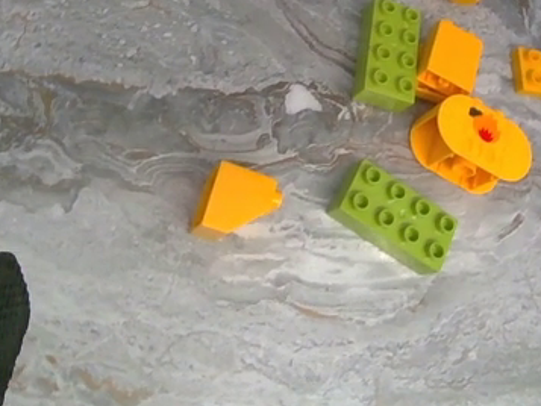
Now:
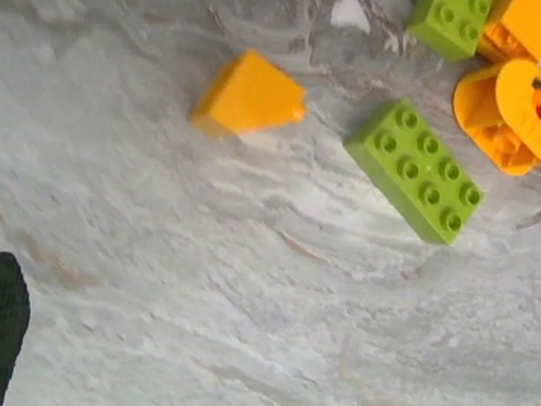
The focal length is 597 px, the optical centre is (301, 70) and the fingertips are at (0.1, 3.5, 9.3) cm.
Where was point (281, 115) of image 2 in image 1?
[263, 205]
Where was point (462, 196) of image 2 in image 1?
[438, 226]
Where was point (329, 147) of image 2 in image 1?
[314, 218]
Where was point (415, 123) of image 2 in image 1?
[379, 177]
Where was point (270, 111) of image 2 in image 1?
[253, 204]
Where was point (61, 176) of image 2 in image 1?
[96, 311]
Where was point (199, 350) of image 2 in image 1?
out of view
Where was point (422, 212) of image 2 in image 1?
[407, 251]
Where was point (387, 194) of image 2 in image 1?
[376, 243]
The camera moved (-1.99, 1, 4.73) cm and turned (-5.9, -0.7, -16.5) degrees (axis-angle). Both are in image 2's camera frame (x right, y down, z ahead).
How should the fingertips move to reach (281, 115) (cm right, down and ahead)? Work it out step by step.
Same point in image 1: (263, 205)
Lens distortion: small
With the camera's turn undone = (263, 205) rotated by (5.9, 0.7, 16.5) degrees = (243, 127)
Shift in x = 243 - 281 = -38 px
Pixels from centre = 243 - 301 = -58 px
Depth = (focal length × move right - pixels from centre × move ahead) / shift = (597 × (-1.99) - (-58) × 4.73) / (-38) = (-1188.03 - (-274.34)) / (-38) = -913.69 / (-38) = 24.0 cm
Right of the camera = (x - centre x) × depth / focal length = (281 - 301) × 24.0 / 597 = -0.8 cm
Down from the camera = (y - centre y) × depth / focal length = (115 - 70) × 24.0 / 597 = 1.8 cm
From the fingertips = (right, down, depth) - fingertips = (-0.8, 1.8, 24.0) - (0.1, 3.5, 9.3) = (-0.9, -1.7, 14.7) cm
If I closed now, would that point be between the fingertips? no
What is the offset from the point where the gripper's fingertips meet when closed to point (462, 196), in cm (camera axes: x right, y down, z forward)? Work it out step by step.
Same point in image 1: (438, 226)
Lens distortion: small
With the camera's turn undone = (438, 226) rotated by (5.9, 0.7, 16.5) degrees = (402, 195)
Shift in x = 402 - 462 = -60 px
Pixels from centre = 402 - 301 = 101 px
Depth = (focal length × move right - pixels from centre × move ahead) / shift = (597 × (-1.99) - 101 × 4.73) / (-60) = (-1188.03 - 477.73) / (-60) = -1665.76 / (-60) = 27.8 cm
Right of the camera = (x - centre x) × depth / focal length = (462 - 301) × 27.8 / 597 = 7.5 cm
Down from the camera = (y - centre y) × depth / focal length = (196 - 70) × 27.8 / 597 = 5.9 cm
From the fingertips = (right, down, depth) - fingertips = (7.5, 5.9, 27.8) - (0.1, 3.5, 9.3) = (7.4, 2.4, 18.5) cm
If I closed now, would that point be between the fingertips? no
